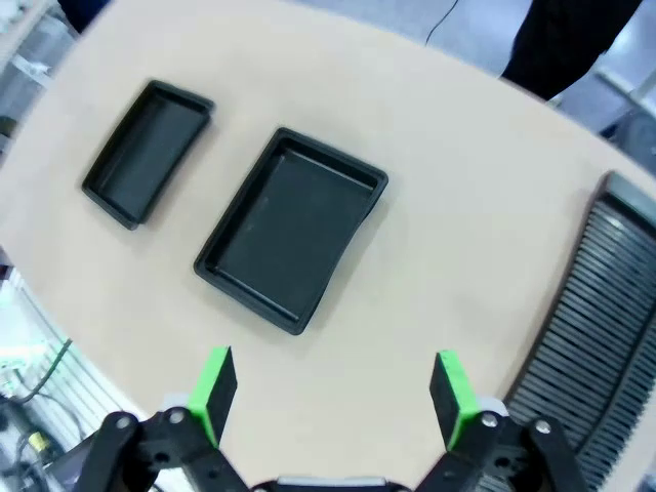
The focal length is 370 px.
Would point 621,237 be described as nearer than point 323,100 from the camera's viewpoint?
Yes

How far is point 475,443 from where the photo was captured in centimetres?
8.3

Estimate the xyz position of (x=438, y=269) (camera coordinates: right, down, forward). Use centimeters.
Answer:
(11.5, 1.5, 36.9)

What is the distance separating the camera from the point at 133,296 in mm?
418

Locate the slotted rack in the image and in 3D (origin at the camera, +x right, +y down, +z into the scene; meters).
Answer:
(584,328), at (0.269, 0.077, 0.313)

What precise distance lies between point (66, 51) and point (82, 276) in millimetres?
1625

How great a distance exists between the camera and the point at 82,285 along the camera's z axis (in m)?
0.434

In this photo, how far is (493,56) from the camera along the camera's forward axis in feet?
4.350

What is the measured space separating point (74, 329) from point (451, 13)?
1.832 meters

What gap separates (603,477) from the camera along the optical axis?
0.273 m

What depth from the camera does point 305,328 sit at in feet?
1.243

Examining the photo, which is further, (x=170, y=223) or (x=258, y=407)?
(x=170, y=223)

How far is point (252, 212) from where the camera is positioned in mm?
409

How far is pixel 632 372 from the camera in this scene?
291 millimetres

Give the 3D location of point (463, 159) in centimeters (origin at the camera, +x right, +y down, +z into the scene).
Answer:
(15.4, -10.8, 38.6)

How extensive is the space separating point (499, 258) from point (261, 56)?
401 mm

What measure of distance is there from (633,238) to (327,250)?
1.180ft
